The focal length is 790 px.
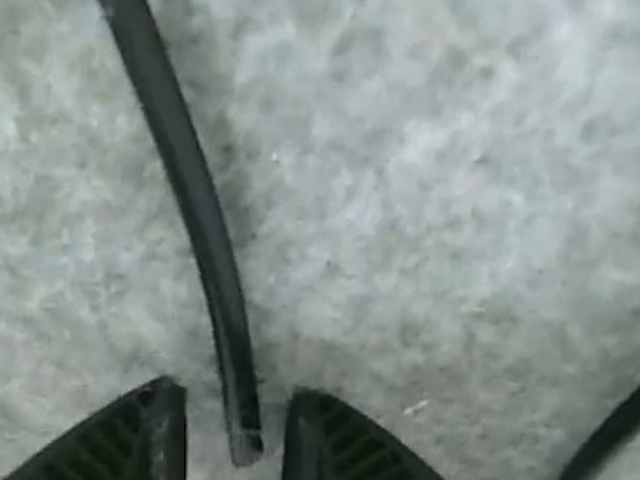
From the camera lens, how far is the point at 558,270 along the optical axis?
0.358ft

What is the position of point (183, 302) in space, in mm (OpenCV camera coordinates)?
(-20, 9, 112)

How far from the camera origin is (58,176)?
0.339 feet

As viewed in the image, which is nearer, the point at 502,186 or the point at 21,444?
the point at 502,186

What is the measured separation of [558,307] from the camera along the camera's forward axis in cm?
11.2

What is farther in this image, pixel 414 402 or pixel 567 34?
pixel 414 402

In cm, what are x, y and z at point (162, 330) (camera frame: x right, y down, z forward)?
(-2.3, 1.3, 11.4)

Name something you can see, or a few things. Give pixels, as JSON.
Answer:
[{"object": "black cord", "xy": [170, 153]}]

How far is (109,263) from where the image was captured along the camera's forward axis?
109 mm

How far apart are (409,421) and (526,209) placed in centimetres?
3.8

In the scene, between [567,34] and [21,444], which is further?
[21,444]

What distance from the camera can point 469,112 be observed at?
10.0cm

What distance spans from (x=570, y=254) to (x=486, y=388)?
24 mm

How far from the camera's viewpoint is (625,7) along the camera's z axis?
94mm

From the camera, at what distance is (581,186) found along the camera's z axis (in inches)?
4.08

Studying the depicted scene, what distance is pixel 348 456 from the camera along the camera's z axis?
4.13 inches

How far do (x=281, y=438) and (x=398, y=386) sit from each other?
21 mm
